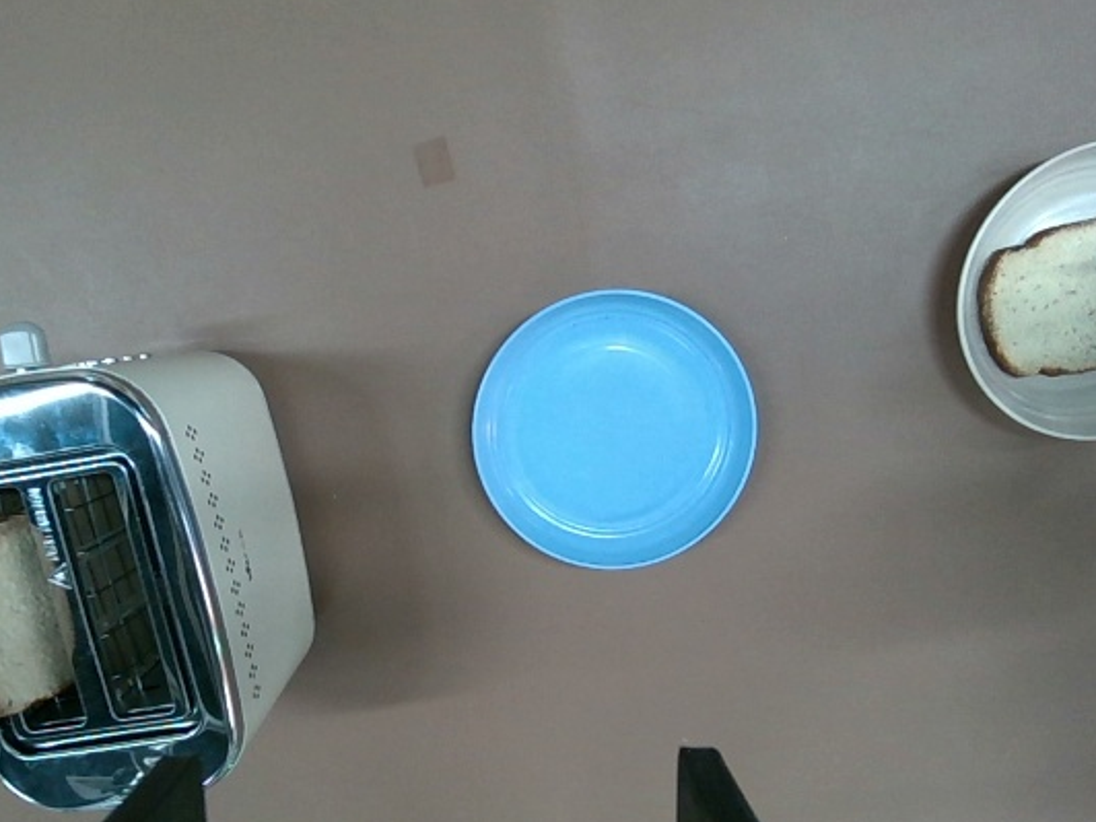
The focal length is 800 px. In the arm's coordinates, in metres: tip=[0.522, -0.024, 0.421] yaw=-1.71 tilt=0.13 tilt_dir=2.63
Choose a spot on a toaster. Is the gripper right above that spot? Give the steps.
Toaster: pixel (233, 518)
Spot straight below the gripper: (511, 426)
Offset right in the picture ≈ -0.161 m
Offset up in the picture ≈ -0.033 m
Picture right, in the arm's axes = (cos(yaw), sin(yaw)) = (cos(-1.71), sin(-1.71)) = (-0.139, -0.990)
Picture up, in the arm's axes = (-sin(yaw), cos(yaw)) = (0.990, -0.139)
Move = offset right × picture right + offset up × picture up = -0.161 × (-0.139, -0.990) + (-0.033) × (0.990, -0.139) = (-0.010, 0.164) m
New position = tip + move = (0.522, -0.024) + (-0.010, 0.164) = (0.512, 0.140) m
Length of the move = √((-0.010)² + 0.164²) = 0.164 m
Lined up (within 0.02 m)? 0.164 ≥ 0.02, so no
